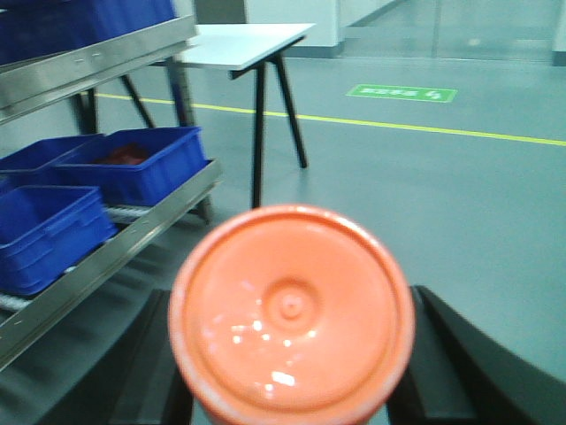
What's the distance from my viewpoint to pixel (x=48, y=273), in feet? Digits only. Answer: 4
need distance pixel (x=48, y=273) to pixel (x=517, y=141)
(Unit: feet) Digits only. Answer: 8
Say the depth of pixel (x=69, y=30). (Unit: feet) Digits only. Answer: 4
